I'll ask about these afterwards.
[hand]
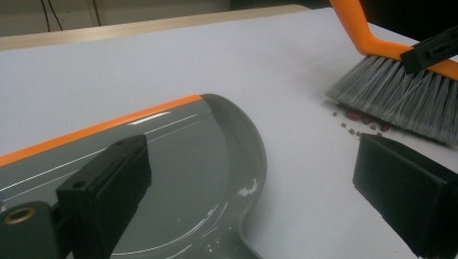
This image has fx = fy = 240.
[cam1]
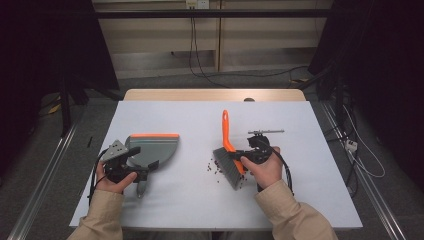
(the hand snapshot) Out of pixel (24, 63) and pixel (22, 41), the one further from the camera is pixel (22, 41).
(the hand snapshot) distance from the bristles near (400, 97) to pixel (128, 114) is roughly 28 centimeters
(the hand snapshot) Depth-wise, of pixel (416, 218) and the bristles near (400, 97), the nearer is pixel (416, 218).
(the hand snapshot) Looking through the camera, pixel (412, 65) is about 23 centimeters away.
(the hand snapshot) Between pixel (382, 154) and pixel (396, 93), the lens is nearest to pixel (382, 154).
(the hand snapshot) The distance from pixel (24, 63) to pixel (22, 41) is 11 centimeters.
